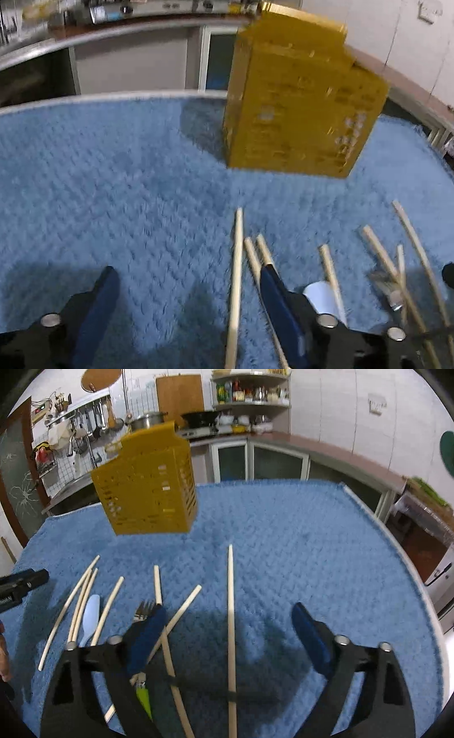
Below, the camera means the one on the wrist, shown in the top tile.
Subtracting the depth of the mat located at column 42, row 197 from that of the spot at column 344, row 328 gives -12.7 centimetres.
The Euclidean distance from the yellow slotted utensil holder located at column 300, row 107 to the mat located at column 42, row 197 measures 25.7 centimetres.
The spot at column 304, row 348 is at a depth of 6.5 centimetres.
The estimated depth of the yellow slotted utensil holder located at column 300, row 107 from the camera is 22.6 centimetres.
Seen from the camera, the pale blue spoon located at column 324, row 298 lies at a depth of 17.2 centimetres.
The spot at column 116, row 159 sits 24.9 centimetres from the camera.
